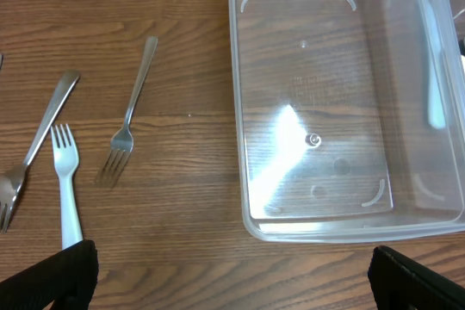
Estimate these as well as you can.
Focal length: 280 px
How much lateral travel brings the tool tip in line with the silver handle @ (71,77)? Tell me briefly.
Answer:
Should be 18.6 cm left.
The thin metal utensil @ (122,139) sits on which side of the fingers, left or right? Tell me briefly.
Answer:
Going by the photo, left.
How far is the white plastic handle @ (72,236) in front of your fingers, counting only the gripper's forward direction? Tell me briefly.
Answer:
Still 14.3 cm.
What's the sideways correction so the jaws line up with the white plastic handle @ (72,236)? Tell me briefly.
Answer:
Roughly 16.2 cm left.
How far does the TCP still need to travel forward to reach the level of the thin metal utensil @ (122,139)? Tell me briefly.
Answer:
Around 21.1 cm forward.
How far is it, along the gripper's heading, from the fingertips to the silver handle @ (71,77)? Tell me briefly.
Answer:
Roughly 25.2 cm.
